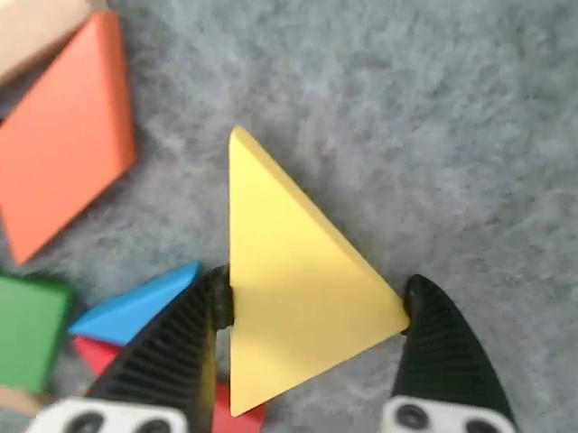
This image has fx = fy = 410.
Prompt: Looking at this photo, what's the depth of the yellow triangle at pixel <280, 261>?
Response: Depth: 10.5 cm.

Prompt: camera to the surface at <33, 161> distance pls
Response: The camera is 9.7 cm from the surface at <33, 161>.

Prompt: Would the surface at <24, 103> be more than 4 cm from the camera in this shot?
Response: yep

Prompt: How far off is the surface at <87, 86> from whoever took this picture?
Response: The surface at <87, 86> sits about 8.7 cm away.

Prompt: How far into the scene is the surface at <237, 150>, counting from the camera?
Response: The surface at <237, 150> sits about 9.4 cm away.

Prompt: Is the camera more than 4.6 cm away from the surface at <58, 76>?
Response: yep

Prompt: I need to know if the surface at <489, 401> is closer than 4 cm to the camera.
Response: nope

